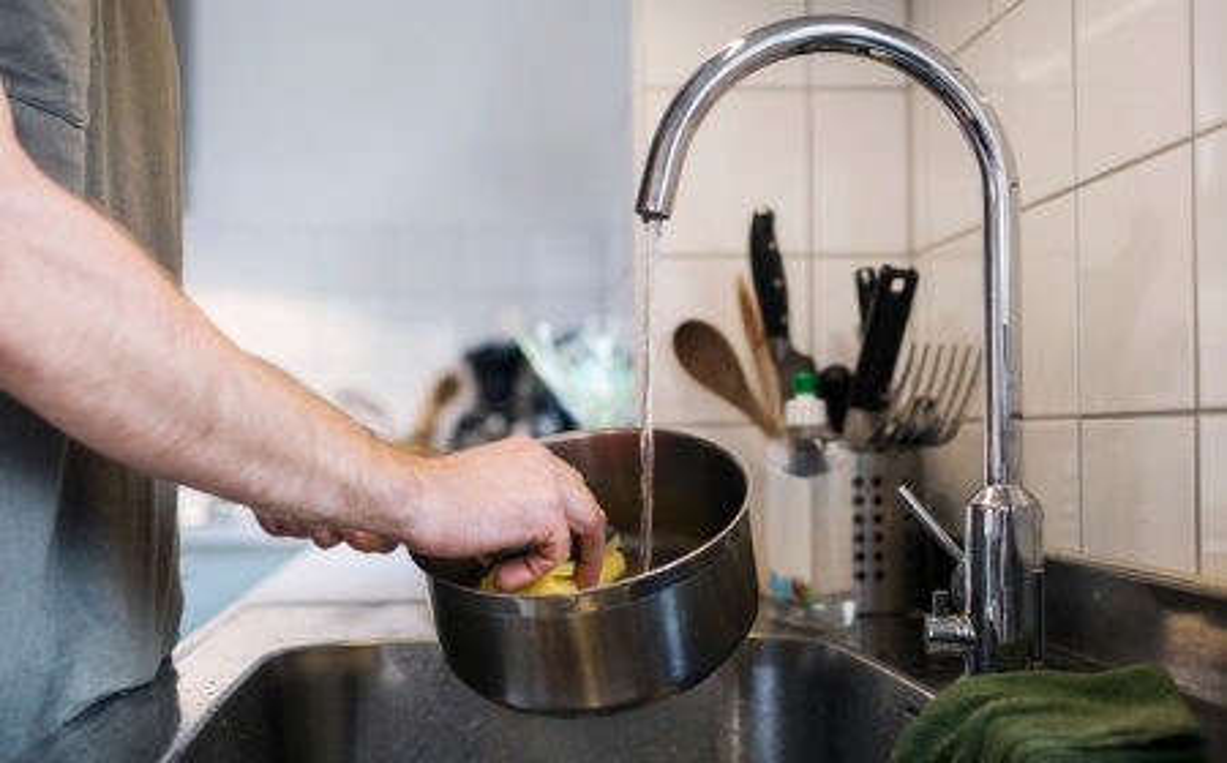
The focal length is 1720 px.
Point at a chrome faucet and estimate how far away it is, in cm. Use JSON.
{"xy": [996, 502], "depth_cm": 93.2}
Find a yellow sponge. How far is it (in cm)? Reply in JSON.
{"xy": [565, 573], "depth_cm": 97.6}
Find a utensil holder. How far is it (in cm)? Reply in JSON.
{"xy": [884, 530], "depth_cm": 120.7}
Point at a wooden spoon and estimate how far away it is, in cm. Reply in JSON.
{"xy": [718, 369], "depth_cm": 131.5}
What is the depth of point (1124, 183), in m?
1.03
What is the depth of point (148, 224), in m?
1.02
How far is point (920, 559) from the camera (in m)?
1.23
